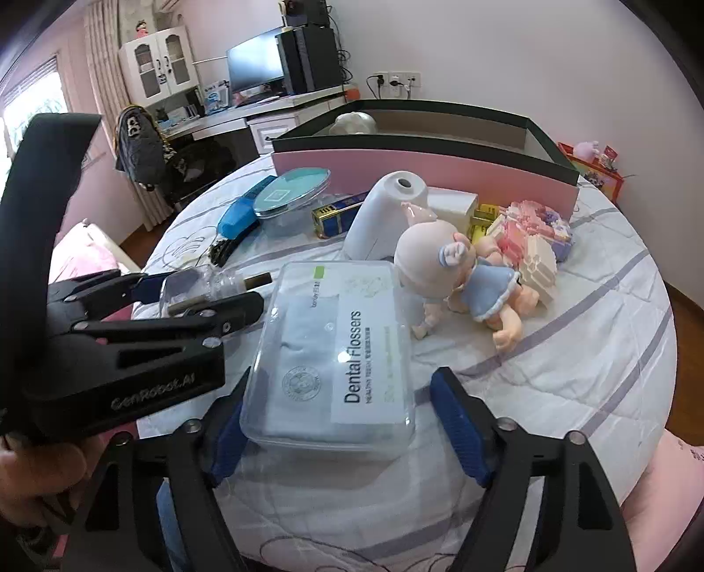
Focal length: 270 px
* **nearer to lens (the surface at <294, 346> / the surface at <283, 443>):** the surface at <283, 443>
* **nearer to lens (the surface at <476, 211> / the surface at <470, 372>):** the surface at <470, 372>
* **nearer to lens (the surface at <237, 247> / the surface at <340, 334>):** the surface at <340, 334>
